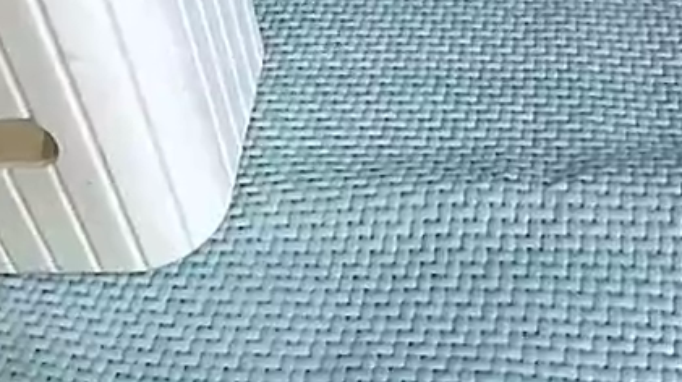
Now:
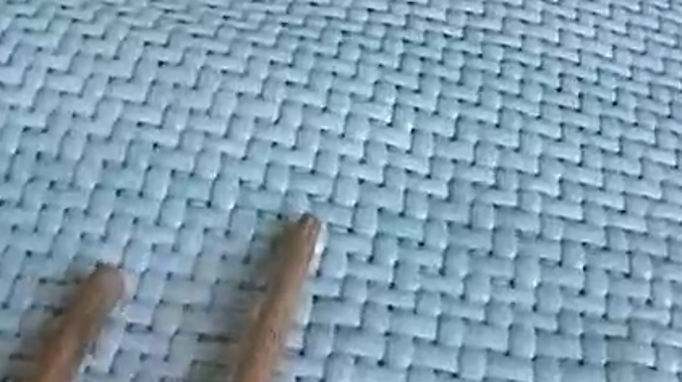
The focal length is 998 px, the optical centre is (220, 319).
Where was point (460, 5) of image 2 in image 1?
out of view
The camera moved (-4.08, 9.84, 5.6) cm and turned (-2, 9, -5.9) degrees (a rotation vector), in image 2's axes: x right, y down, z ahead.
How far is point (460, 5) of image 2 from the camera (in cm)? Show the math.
Match in image 1: out of view, so can't triangulate
Depth ≈ 19.8 cm
